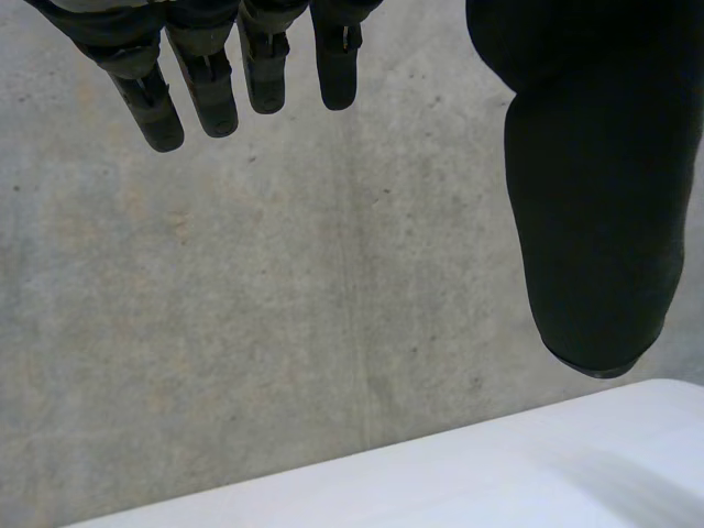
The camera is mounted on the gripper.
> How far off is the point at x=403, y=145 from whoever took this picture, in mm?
Looking through the camera, the point at x=403, y=145 is about 713 millimetres away.
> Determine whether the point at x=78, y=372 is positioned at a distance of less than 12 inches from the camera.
No
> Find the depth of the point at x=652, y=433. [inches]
From where the picture was taken, the point at x=652, y=433 is about 26.3 inches away.
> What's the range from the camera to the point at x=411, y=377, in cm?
Seen from the camera, the point at x=411, y=377 lies at a depth of 73.8 centimetres.
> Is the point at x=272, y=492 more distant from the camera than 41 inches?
No
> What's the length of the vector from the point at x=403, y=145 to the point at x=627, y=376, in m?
Straight-line distance, the point at x=403, y=145 to the point at x=627, y=376: 0.652 metres.
